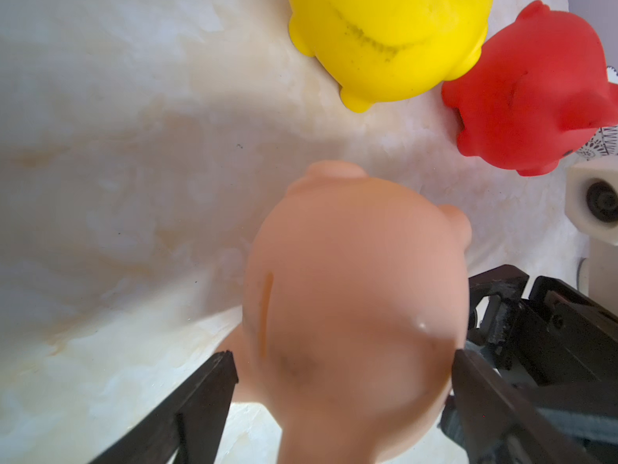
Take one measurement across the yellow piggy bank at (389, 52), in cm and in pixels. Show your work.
True size ≈ 11.1 cm
Opposite edges: (300, 52), (480, 52)
Size in the image = 480 − 300 = 180 px
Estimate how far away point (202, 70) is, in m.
0.15
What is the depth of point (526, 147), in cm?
21.3
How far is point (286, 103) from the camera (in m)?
0.17
